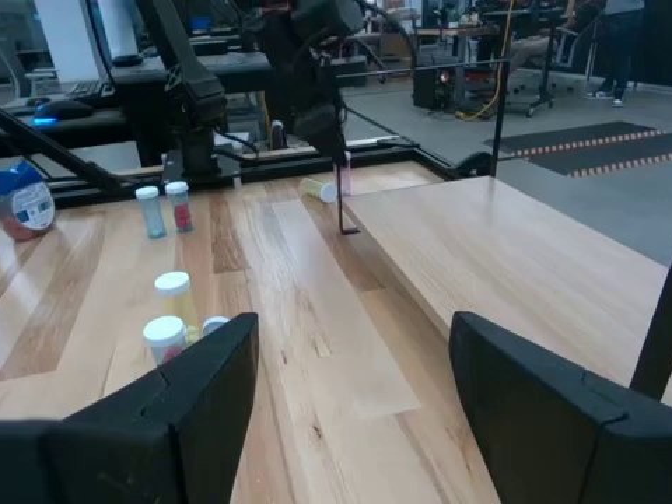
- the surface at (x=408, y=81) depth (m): 5.72
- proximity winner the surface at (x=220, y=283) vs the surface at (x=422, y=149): surface at (x=220, y=283)
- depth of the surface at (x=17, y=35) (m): 3.79
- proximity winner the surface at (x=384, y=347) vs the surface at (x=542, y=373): surface at (x=542, y=373)
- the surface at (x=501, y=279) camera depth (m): 0.36
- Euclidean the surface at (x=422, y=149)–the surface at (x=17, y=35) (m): 4.53
